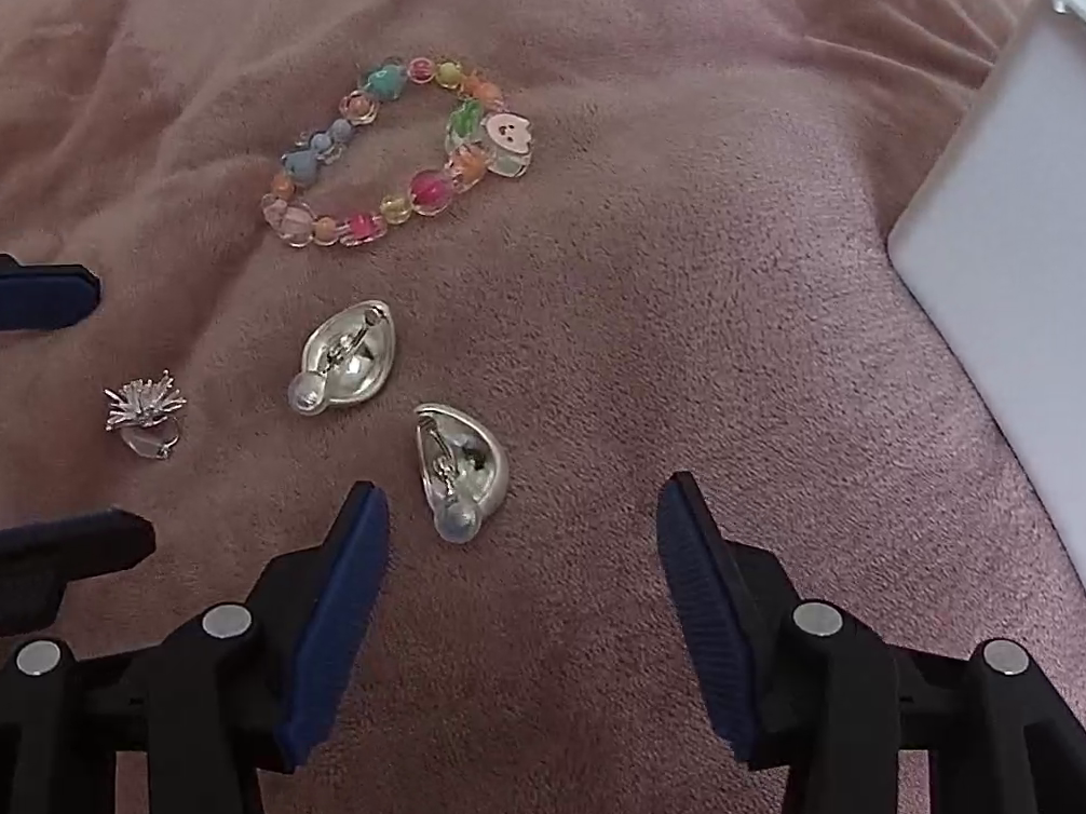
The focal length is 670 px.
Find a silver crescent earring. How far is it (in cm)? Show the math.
Position in the image: (463, 467)
Edge pixels: (421, 477), (507, 460)
Apparent size = √((507 - 421)² + (477 - 460)²) = 88 px
Real size ≈ 1.8 cm
Depth = focal length × real size / apparent size = 670 × 1.8 / 88 = 13.7 cm
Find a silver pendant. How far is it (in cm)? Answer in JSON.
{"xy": [343, 365], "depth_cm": 14.0}
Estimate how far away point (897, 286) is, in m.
0.17
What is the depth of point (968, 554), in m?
0.12
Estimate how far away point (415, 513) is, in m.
0.13
